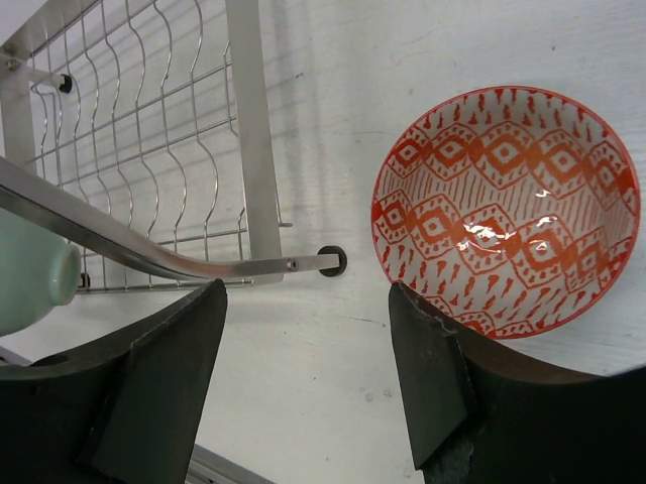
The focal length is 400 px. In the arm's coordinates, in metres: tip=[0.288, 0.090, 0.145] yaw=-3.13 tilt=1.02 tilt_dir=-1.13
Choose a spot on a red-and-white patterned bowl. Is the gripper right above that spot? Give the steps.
Red-and-white patterned bowl: pixel (506, 197)
Where the gripper would land: (426, 274)
Error right in the picture ≈ 0.050 m
Error up in the picture ≈ 0.046 m
Picture right, in the arm's axes = (cos(yaw), sin(yaw)) = (cos(-3.13), sin(-3.13)) = (-1.000, -0.012)
Picture up, in the arm's axes = (-sin(yaw), cos(yaw)) = (0.012, -1.000)
Move = error right × picture right + error up × picture up = 0.050 × (-1.000, -0.012) + 0.046 × (0.012, -1.000) = (-0.049, -0.047) m
Goal = tip + move = (0.288, 0.090) + (-0.049, -0.047) = (0.239, 0.043) m
Distance to move = √((-0.049)² + (-0.047)²) = 0.068 m
Lined up (within 0.02 m)? 0.068 ≥ 0.02, so no
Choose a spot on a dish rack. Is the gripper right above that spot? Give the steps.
Dish rack: pixel (133, 100)
Where the gripper would land: (426, 274)
Error right in the picture ≈ -0.330 m
Error up in the picture ≈ 0.179 m
Picture right, in the arm's axes = (cos(yaw), sin(yaw)) = (cos(-3.13), sin(-3.13)) = (-1.000, -0.012)
Picture up, in the arm's axes = (-sin(yaw), cos(yaw)) = (0.012, -1.000)
Move = error right × picture right + error up × picture up = -0.330 × (-1.000, -0.012) + 0.179 × (0.012, -1.000) = (0.332, -0.175) m
Goal = tip + move = (0.288, 0.090) + (0.332, -0.175) = (0.620, -0.085) m
Distance to move = √(0.332² + (-0.175)²) = 0.375 m
Lined up (within 0.02 m)? 0.375 ≥ 0.02, so no
